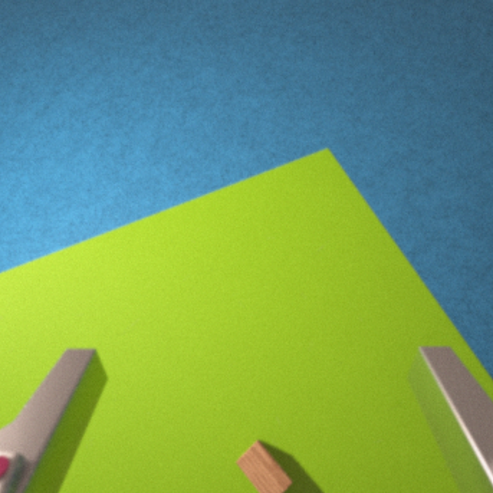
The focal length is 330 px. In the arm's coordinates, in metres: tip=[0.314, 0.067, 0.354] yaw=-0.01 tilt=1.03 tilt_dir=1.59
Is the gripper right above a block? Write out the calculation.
Block: pixel (265, 472)
Where the gripper would land if lowered straight down: (266, 405)
Error right in the picture ≈ -0.002 m
Error up in the picture ≈ -0.060 m
Picture right, in the arm's axes = (cos(yaw), sin(yaw)) = (cos(-0.01), sin(-0.01)) = (1.000, -0.010)
Picture up, in the arm's axes = (-sin(yaw), cos(yaw)) = (0.010, 1.000)
Move = error right * picture right + error up * picture up = -0.002 * (1.000, -0.010) + (-0.060) * (0.010, 1.000) = (-0.003, -0.060) m
Goal = tip + move = (0.314, 0.067) + (-0.003, -0.060) = (0.311, 0.007) m
Length of the move = sqrt((-0.003)^2 + (-0.060)^2) = 0.060 m
Lined up (within 0.02 m)? 0.060 >= 0.02, so no
